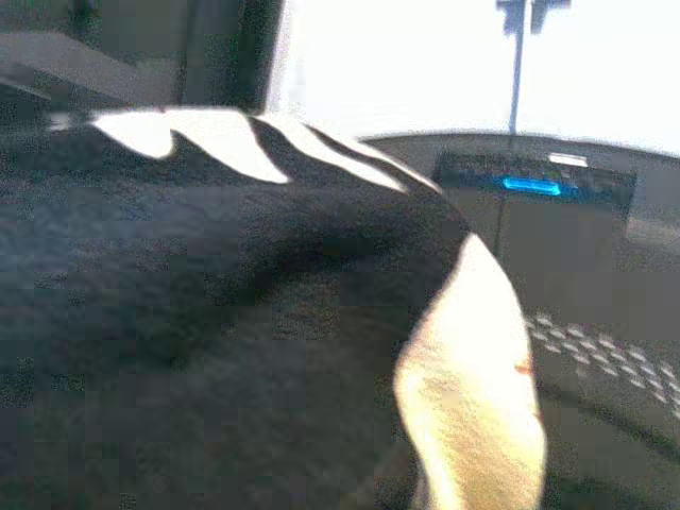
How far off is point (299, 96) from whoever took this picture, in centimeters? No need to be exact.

roughly 59cm

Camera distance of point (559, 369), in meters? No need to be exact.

roughly 0.29m

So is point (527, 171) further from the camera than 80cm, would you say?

nope

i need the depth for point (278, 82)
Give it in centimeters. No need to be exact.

roughly 56cm

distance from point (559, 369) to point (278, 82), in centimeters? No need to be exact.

roughly 46cm

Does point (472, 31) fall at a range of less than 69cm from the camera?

yep

